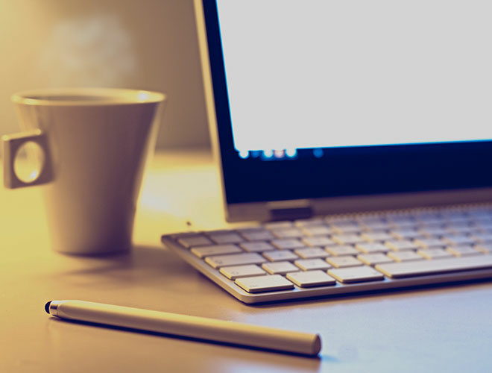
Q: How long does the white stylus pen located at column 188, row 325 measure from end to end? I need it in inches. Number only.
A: 4.7
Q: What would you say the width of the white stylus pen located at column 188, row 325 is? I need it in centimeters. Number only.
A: 0.8
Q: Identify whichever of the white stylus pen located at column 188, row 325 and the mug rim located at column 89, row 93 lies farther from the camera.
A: mug rim
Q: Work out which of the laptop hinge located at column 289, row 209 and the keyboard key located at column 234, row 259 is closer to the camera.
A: keyboard key
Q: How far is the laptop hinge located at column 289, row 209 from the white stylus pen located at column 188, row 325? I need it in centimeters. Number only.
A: 18.5
